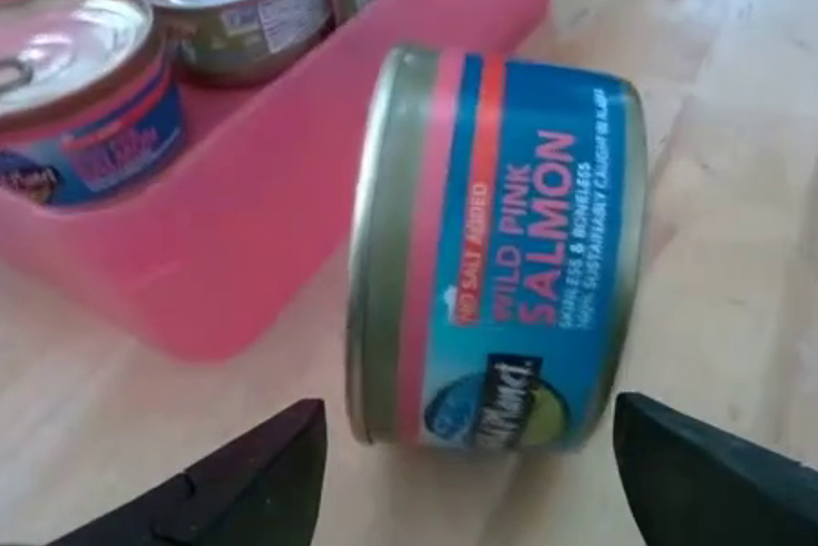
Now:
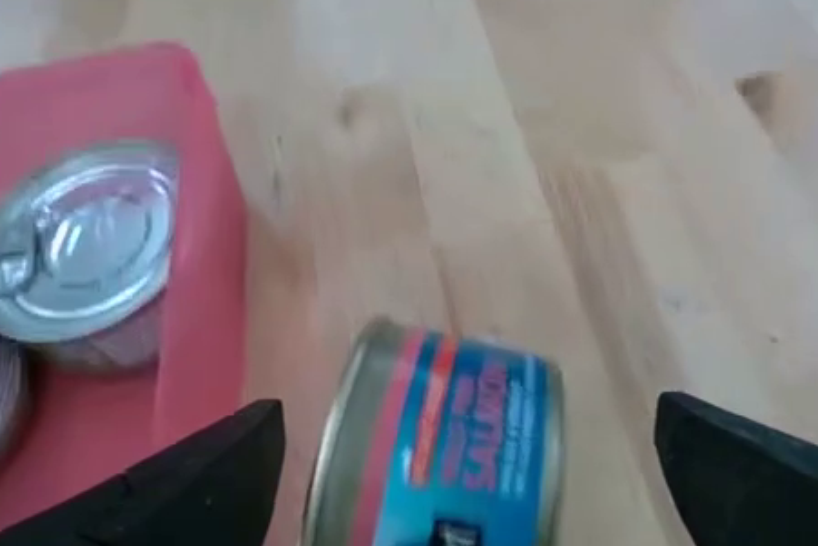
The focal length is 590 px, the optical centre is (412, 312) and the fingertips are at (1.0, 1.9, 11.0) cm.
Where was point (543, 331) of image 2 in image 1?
[752, 187]
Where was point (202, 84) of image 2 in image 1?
out of view
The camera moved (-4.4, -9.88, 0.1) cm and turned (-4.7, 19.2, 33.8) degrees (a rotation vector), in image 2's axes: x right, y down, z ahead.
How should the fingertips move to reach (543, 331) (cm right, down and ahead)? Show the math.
In image 1: (752, 187)
Lens distortion: small
Without the rotation = (752, 187) rotated by (4.7, -19.2, -33.8) degrees = (414, 49)
Disparity in y = 49 − 331 = -282 px
Pixels from centre = 49 − 312 = -263 px
Depth = (focal length × move down − pixels from centre × move ahead) / disparity = (590 × (-9.88) − (-263) × 0.1) / (-282) = (-5829.2 − (-26.3)) / (-282) = -5802.9 / (-282) = 20.6 cm
Right of the camera = (x − centre x) × depth / focal length = (543 − 412) × 20.6 / 590 = 4.6 cm
Down from the camera = (y − centre y) × depth / focal length = (331 − 312) × 20.6 / 590 = 0.7 cm
Offset = (right, down, depth) − fingertips = (4.6, 0.7, 20.6) − (1.0, 1.9, 11.0) = (3.6, -1.2, 9.6) cm
Between the fingers? no
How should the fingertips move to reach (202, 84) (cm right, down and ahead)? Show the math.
In image 1: out of view, so can't triangulate
Estimated depth ≈ 20.4 cm
Right of the camera ≈ -7.4 cm
Down from the camera ≈ -8.0 cm
Offset = (right, down, depth) − fingertips = (-7.4, -8.0, 20.4) − (1.0, 1.9, 11.0) = (-8.4, -9.9, 9.4) cm
Between the fingers? no
